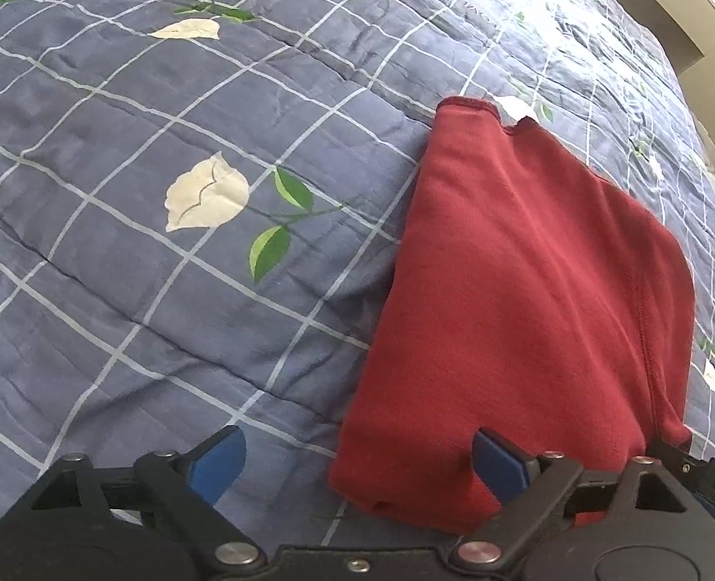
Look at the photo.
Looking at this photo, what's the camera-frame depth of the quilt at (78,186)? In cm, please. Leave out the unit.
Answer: 17.7
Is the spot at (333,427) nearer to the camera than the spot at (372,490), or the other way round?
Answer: spot at (372,490)
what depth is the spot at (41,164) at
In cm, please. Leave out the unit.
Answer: 17.2
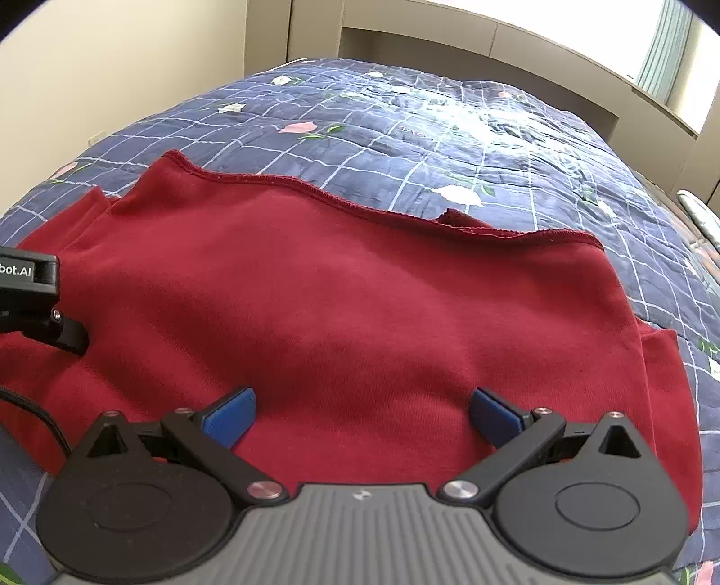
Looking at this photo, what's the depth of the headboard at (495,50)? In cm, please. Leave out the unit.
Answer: 101.3
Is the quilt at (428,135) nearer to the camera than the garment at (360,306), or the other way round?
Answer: garment
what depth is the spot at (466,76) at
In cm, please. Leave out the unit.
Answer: 137.6
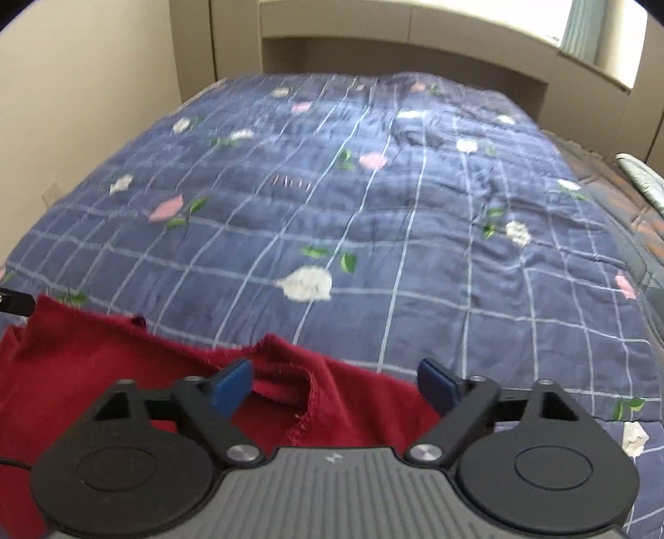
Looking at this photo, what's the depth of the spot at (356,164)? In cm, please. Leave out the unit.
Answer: 43.8
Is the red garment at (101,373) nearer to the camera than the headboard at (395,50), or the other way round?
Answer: red garment
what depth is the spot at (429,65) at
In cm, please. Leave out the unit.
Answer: 139.1
